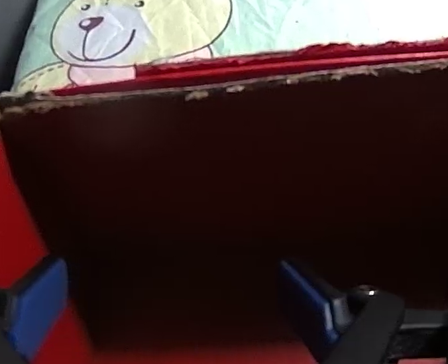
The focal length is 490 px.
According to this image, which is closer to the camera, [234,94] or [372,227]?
[234,94]

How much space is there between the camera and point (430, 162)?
184mm

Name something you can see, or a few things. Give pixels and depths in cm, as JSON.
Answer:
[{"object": "red cardboard box", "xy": [292, 83], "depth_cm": 14.2}, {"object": "bear-print quilt", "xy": [147, 17], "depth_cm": 36.6}]

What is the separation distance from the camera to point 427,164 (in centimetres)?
18.5

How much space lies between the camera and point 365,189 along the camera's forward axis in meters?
0.201

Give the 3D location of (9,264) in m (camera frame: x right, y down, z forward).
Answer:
(-0.070, 0.028, 0.151)

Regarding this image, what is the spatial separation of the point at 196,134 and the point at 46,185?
6.5 cm

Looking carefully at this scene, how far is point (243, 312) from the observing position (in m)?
0.229

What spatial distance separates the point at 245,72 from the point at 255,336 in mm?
131

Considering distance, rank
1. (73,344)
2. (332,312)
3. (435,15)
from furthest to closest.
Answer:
(435,15)
(73,344)
(332,312)

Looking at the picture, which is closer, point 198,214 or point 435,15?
point 198,214

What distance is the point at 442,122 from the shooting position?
6.40 inches

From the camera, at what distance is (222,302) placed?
23.2cm

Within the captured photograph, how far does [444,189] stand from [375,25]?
0.553 feet

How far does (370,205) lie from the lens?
213 millimetres

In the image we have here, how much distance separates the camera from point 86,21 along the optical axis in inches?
14.58

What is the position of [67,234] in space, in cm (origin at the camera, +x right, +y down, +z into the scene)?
(-6.7, 2.4, 20.8)

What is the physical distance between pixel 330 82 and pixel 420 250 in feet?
0.415
